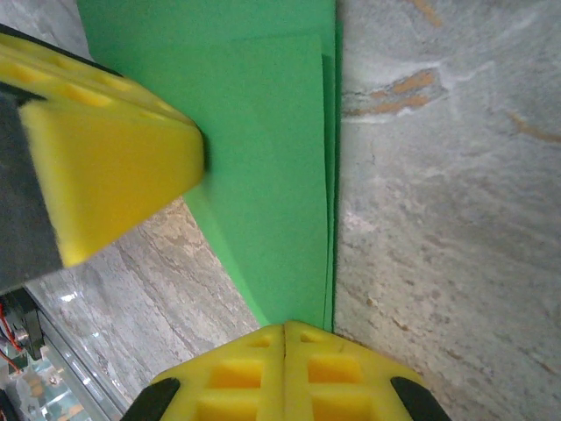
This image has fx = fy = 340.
I'd like the distance from the camera to point (372, 125). (Unit: metres) Return JSON.
=> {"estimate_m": 0.06}
How far does point (250, 124) lie from the point of view of this shot? (Unit: metres) Return JSON.
=> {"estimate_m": 0.08}
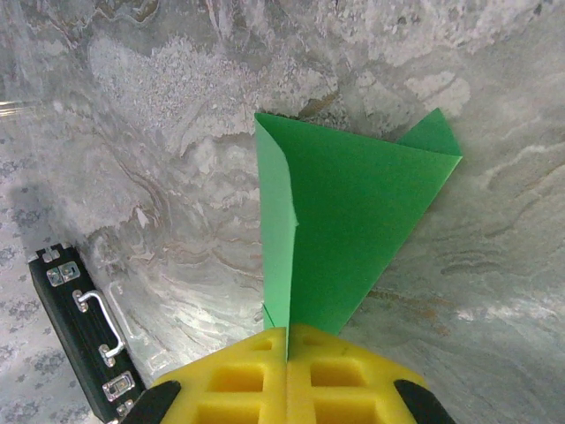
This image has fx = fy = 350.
I'd like the distance from the camera to point (94, 132). (Unit: metres) Return JSON.
=> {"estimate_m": 0.30}
How far does point (101, 311) lie from the point of view of this shot? (Unit: metres) Return JSON.
=> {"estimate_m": 0.54}
